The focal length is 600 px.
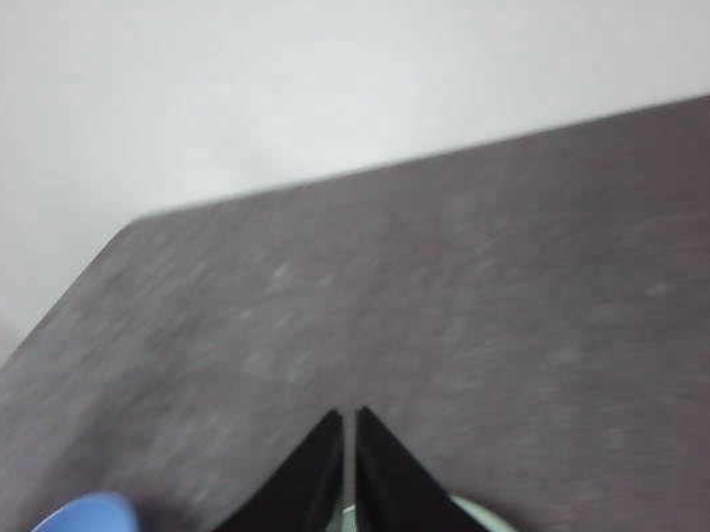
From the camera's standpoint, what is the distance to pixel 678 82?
24.24 inches

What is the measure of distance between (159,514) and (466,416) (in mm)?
280

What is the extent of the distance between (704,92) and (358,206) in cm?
38.6

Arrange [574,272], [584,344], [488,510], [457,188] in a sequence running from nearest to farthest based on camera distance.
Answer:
[488,510]
[584,344]
[574,272]
[457,188]

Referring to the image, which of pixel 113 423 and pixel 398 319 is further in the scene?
pixel 113 423

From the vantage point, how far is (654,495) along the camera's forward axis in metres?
0.358

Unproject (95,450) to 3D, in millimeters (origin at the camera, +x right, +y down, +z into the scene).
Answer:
(-270, 191, 617)

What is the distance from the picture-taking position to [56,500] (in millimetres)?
583

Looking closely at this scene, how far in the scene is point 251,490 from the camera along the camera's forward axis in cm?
49.1

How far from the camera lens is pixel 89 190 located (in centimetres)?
102.5

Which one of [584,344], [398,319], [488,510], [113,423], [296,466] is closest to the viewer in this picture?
[296,466]

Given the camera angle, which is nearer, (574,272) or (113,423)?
(574,272)

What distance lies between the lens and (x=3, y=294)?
54.40 inches

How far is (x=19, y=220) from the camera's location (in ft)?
3.802

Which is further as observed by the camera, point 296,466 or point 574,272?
point 574,272

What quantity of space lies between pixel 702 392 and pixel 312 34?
1.796ft

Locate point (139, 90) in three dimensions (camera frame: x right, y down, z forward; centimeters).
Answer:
(-30.3, -24.7, 85.1)

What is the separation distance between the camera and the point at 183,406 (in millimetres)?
610

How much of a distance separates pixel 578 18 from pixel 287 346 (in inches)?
17.14

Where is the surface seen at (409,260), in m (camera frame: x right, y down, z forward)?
(0.057, -0.006, 0.630)

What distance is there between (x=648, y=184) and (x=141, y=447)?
54.5cm

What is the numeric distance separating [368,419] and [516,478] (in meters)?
0.329

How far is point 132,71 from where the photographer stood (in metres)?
0.832
